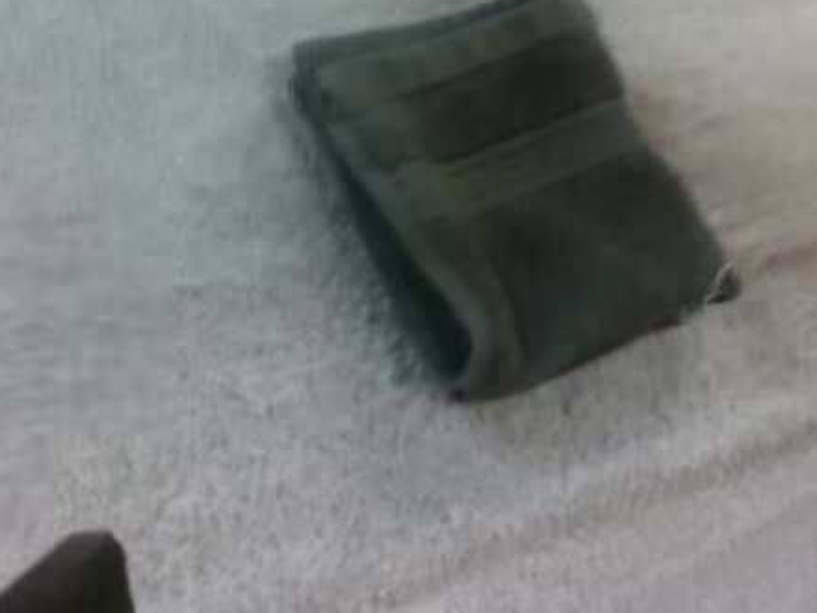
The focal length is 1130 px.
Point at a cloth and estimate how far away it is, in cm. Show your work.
Position in the image: (535, 240)
Opposite edges: (434, 20), (595, 355)
Apparent size = √((595 - 434)² + (355 - 20)²) = 372 px
Real size ≈ 12.5 cm
Distance = focal length × real size / apparent size = 1130 × 12.5 / 372 = 38.0 cm
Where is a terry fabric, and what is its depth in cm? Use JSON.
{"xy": [103, 301], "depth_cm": 29.5}
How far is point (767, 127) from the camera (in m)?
0.453
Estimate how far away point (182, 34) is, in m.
0.343
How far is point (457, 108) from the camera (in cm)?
36.9
